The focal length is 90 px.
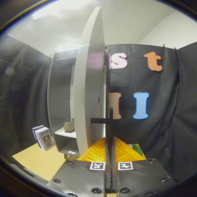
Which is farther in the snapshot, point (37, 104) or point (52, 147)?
point (37, 104)

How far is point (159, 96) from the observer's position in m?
0.736

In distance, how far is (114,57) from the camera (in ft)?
2.835

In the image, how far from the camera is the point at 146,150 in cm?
82.6

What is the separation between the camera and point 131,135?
34.79 inches

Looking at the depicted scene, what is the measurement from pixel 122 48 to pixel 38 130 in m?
1.274

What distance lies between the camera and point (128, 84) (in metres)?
0.841

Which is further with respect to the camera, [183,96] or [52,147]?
[52,147]

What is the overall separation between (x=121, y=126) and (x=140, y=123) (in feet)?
0.678

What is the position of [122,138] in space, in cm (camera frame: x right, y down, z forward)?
(26.9, 53.3, 92.1)

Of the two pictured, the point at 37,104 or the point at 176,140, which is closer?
the point at 176,140

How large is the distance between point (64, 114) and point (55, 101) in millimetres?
168

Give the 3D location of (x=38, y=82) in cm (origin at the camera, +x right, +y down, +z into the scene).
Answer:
(-78.0, -24.4, 95.9)

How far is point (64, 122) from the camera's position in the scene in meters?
0.677

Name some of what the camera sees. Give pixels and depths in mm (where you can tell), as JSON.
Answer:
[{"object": "door handle", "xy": [101, 120]}, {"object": "cabinet", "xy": [58, 104], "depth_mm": 624}]

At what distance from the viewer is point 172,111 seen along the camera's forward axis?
679 millimetres

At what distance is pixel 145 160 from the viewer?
5.6cm

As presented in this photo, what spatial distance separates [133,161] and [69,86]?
0.801 meters
